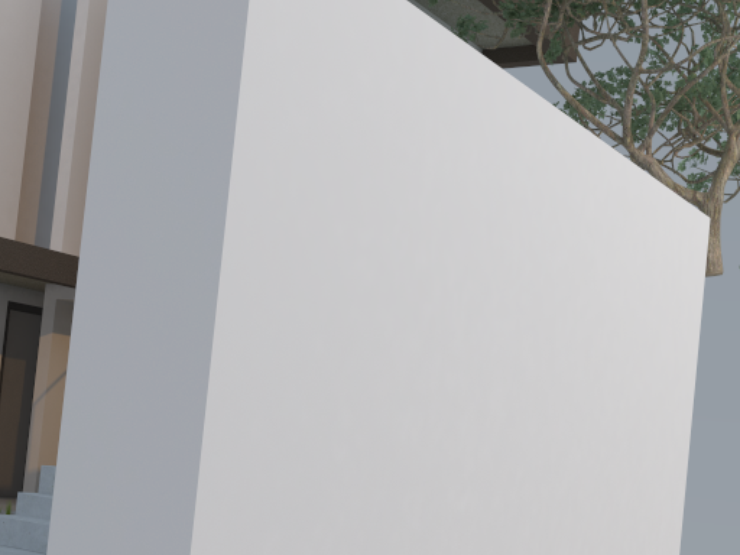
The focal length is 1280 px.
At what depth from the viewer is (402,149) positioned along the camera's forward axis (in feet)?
13.2

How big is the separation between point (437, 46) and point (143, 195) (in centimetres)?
127

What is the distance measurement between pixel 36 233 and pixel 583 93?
617cm

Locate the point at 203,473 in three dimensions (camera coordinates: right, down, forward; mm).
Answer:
(-417, 491, 3160)

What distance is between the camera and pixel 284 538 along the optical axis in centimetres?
349

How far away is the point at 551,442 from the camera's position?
16.9 ft

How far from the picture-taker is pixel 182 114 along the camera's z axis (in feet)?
11.0

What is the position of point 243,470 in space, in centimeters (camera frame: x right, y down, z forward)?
(-33, 51, 331)

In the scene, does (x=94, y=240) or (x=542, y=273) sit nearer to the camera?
(x=94, y=240)

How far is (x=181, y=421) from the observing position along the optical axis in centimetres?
320

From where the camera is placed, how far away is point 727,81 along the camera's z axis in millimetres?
9197

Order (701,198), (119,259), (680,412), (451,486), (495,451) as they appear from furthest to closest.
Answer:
1. (701,198)
2. (680,412)
3. (495,451)
4. (451,486)
5. (119,259)

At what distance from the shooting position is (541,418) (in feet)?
16.6

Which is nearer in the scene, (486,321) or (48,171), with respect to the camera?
(486,321)

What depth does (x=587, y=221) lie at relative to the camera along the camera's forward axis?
5416 millimetres

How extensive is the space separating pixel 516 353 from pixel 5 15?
9389 mm

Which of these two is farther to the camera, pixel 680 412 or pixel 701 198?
pixel 701 198

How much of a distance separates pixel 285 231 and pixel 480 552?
172 centimetres

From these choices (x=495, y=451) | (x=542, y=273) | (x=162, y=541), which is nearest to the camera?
(x=162, y=541)

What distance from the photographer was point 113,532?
325 centimetres

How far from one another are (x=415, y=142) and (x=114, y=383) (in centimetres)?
132

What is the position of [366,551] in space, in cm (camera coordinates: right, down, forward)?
(-1, 84, 389)

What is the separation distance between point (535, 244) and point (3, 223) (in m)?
8.88
